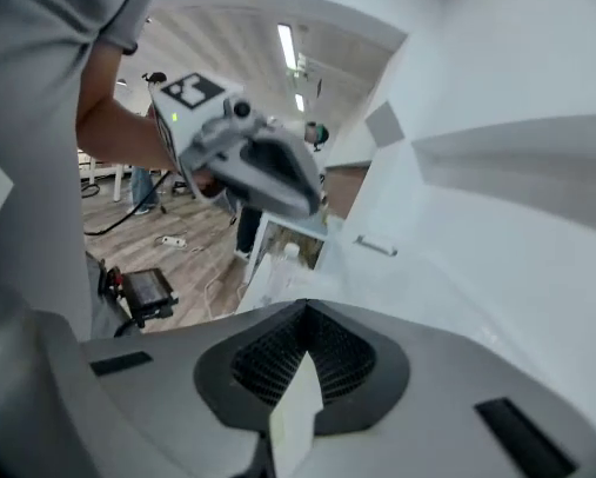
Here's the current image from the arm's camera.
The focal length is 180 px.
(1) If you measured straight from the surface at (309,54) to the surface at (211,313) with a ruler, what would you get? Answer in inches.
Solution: Looks like 138.5 inches.
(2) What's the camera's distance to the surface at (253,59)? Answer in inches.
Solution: 123.4 inches from the camera.
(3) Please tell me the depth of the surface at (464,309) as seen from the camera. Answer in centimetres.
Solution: It's roughly 37.5 centimetres from the lens.
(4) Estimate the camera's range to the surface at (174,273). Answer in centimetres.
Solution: Roughly 135.6 centimetres.
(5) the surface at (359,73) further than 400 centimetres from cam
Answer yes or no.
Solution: No.
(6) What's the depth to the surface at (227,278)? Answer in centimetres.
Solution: 158.5 centimetres or so.
